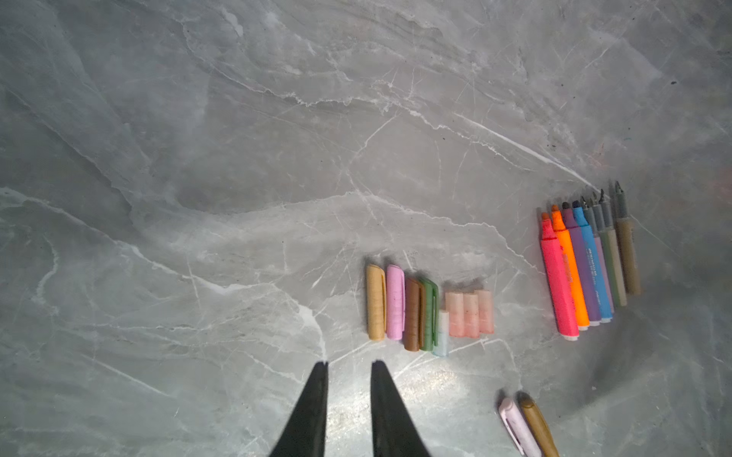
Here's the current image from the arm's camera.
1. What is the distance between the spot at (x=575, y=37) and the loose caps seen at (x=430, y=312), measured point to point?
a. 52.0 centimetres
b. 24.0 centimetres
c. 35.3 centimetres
c.
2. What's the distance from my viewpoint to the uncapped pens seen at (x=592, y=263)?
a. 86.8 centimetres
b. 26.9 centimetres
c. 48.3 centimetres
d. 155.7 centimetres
b.
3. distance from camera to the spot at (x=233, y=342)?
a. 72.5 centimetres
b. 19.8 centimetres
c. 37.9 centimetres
b.
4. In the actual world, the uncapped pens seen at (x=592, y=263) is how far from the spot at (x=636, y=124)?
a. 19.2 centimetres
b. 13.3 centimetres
a.
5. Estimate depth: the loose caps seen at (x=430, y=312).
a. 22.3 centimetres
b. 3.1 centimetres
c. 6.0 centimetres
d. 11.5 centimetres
a.
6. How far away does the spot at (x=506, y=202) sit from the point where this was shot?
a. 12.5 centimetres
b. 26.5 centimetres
b.
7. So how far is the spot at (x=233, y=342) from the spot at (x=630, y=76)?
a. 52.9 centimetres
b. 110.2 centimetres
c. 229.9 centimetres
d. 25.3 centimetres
a.
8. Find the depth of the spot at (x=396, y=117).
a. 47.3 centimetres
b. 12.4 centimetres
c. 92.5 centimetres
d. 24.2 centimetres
d.
